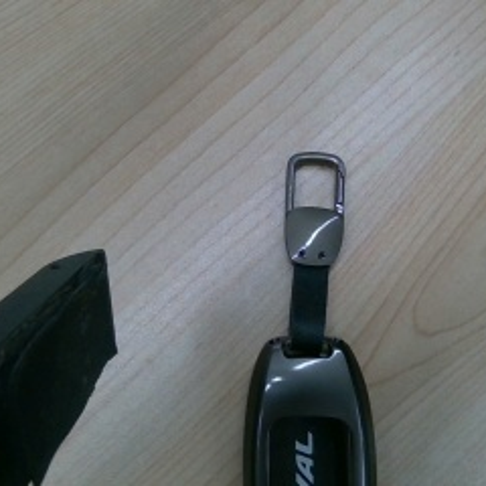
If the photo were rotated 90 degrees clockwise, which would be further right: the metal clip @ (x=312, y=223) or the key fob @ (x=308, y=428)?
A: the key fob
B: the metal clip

B: the metal clip

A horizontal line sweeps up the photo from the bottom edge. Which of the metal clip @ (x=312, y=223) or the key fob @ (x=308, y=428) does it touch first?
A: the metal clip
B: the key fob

B: the key fob

